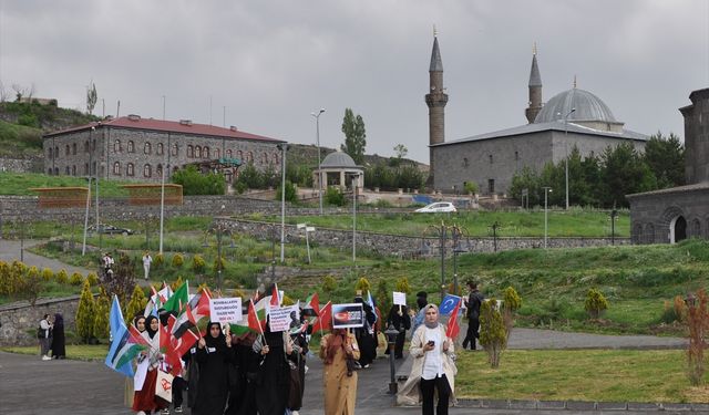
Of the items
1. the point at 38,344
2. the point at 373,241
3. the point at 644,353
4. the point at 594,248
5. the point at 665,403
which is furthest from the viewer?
the point at 373,241

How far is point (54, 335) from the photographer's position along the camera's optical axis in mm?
24766

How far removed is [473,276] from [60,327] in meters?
15.1

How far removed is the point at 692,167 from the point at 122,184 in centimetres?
4635

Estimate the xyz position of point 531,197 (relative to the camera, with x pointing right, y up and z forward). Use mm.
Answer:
(11900, 671, 73312)

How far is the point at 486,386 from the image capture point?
1472 centimetres

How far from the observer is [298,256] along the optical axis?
48.1 meters

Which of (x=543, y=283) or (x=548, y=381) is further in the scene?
(x=543, y=283)

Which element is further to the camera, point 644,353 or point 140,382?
point 644,353

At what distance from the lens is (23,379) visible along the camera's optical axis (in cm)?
1944

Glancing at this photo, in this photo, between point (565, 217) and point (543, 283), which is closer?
point (543, 283)

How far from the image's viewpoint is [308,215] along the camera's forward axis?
6056cm

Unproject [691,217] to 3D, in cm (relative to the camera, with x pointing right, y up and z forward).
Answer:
(1202, -36, 3878)

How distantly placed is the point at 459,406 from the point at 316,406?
2053mm

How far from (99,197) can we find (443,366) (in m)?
56.6

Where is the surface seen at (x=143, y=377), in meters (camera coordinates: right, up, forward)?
(-2.61, -2.11, 13.45)

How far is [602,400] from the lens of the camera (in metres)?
13.1

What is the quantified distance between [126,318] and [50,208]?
1460 inches

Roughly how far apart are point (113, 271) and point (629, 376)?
22545 millimetres

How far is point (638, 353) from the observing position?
1714 centimetres

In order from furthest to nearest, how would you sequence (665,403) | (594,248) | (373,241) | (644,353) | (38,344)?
1. (373,241)
2. (594,248)
3. (38,344)
4. (644,353)
5. (665,403)

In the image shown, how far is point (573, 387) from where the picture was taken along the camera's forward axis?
13.9m

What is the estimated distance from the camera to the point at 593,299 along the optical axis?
25.4 m
